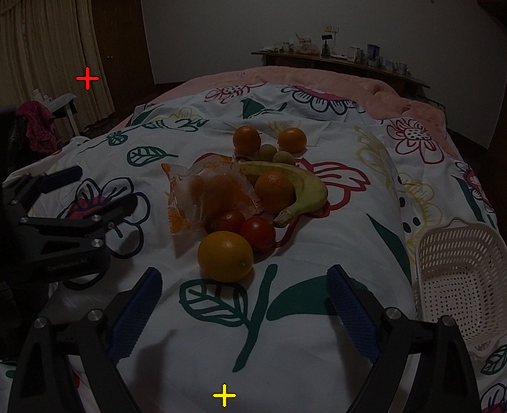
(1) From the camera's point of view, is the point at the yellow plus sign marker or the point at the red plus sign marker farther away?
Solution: The point at the red plus sign marker
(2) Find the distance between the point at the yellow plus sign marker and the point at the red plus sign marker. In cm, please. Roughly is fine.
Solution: Around 357 centimeters
